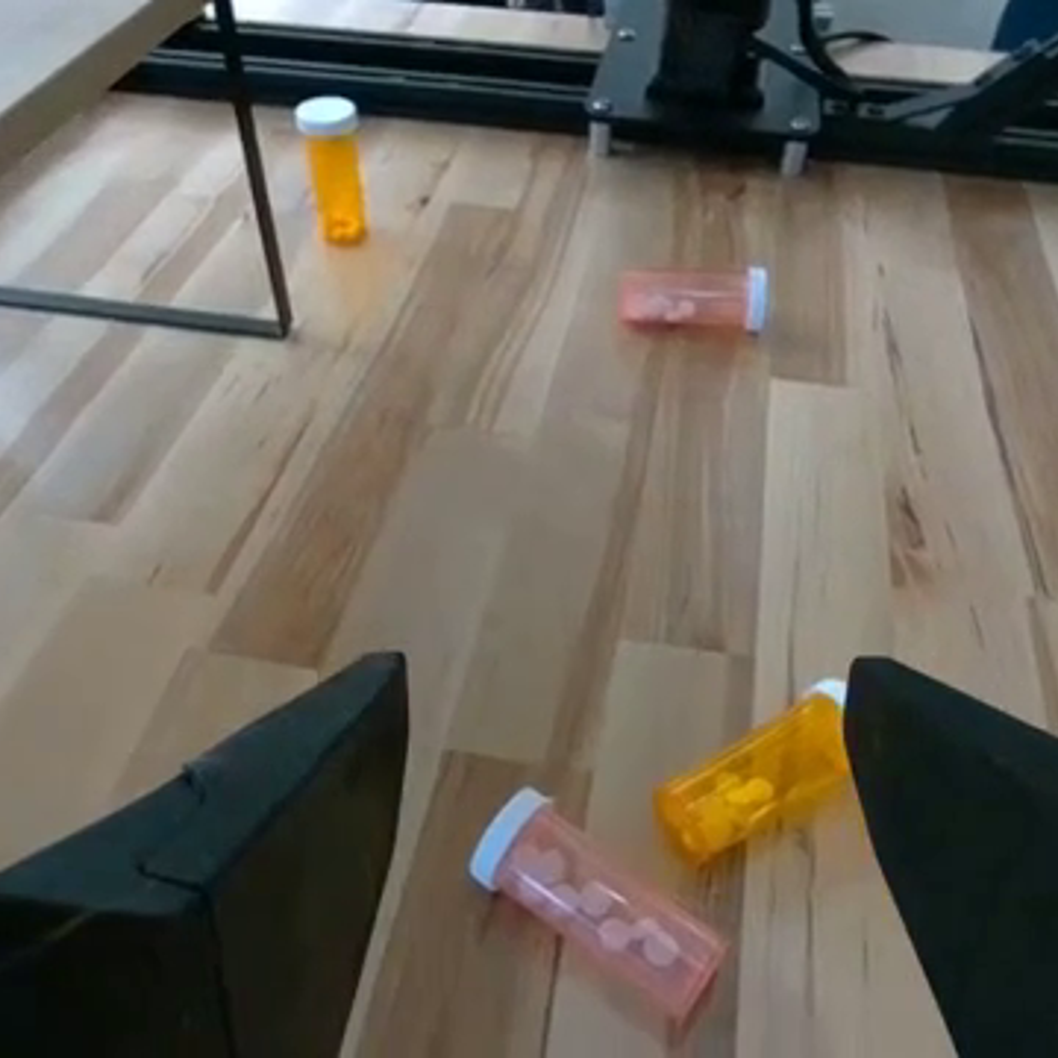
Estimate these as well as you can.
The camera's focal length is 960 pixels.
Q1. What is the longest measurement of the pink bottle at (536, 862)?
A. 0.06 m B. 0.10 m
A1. A. 0.06 m

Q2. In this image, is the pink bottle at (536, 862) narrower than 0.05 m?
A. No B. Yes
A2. B. Yes

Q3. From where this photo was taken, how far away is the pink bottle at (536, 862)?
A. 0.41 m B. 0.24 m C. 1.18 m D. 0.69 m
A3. B. 0.24 m

